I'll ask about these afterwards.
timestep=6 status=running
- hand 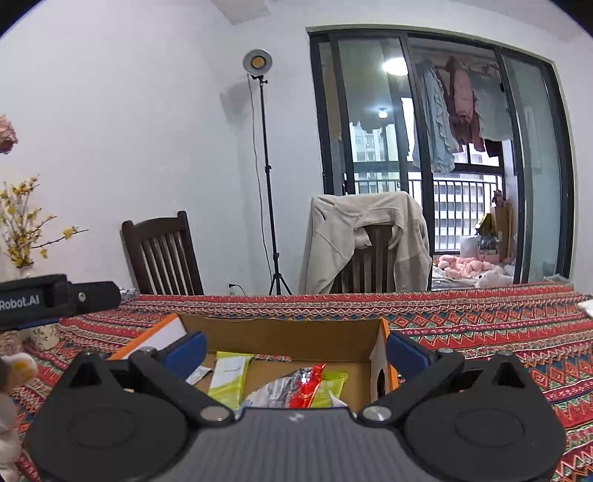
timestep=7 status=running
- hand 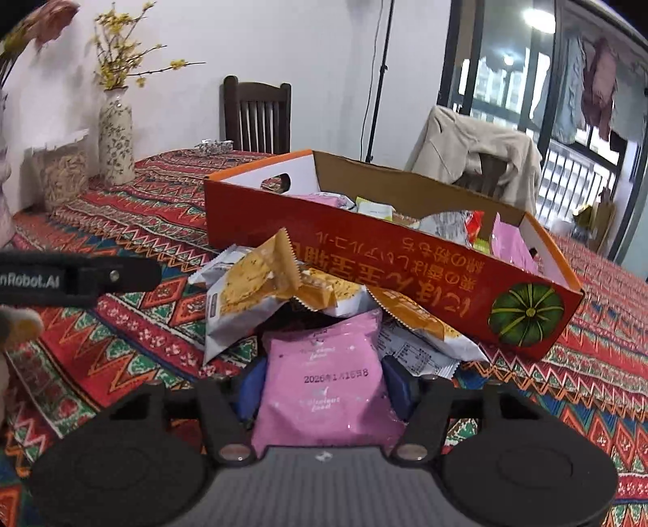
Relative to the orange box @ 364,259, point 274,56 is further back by 66.9 cm.
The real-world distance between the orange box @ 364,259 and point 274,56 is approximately 113.4 cm.
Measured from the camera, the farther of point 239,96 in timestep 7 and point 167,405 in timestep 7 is point 239,96 in timestep 7.
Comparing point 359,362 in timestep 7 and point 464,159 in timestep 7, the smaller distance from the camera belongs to point 359,362 in timestep 7.
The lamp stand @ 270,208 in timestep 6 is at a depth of 172.0 cm.
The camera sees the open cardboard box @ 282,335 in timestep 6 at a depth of 38.7 cm.
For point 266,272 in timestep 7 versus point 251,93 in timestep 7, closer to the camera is point 266,272 in timestep 7.
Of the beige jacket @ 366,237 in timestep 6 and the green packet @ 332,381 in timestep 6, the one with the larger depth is the beige jacket.
